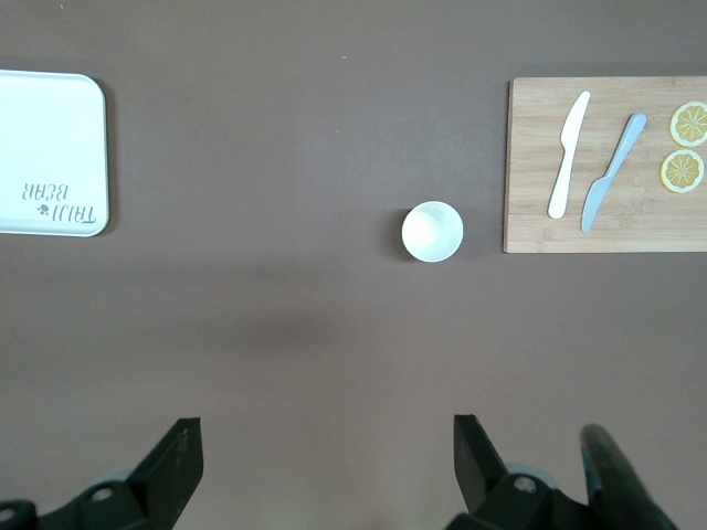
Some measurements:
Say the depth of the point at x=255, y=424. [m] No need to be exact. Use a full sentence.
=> The point at x=255, y=424 is at a depth of 0.66 m.
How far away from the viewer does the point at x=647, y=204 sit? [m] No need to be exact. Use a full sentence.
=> Relative to the camera, the point at x=647, y=204 sits at a depth of 0.60 m.
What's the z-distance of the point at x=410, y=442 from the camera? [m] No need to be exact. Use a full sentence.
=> Judging by eye, the point at x=410, y=442 is 0.66 m from the camera.
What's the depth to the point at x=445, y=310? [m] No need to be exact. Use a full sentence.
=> The photo places the point at x=445, y=310 at a depth of 0.63 m.
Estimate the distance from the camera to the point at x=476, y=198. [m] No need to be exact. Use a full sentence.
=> The point at x=476, y=198 has a depth from the camera of 0.61 m.
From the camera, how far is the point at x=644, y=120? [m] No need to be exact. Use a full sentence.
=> The range from the camera to the point at x=644, y=120 is 0.57 m.
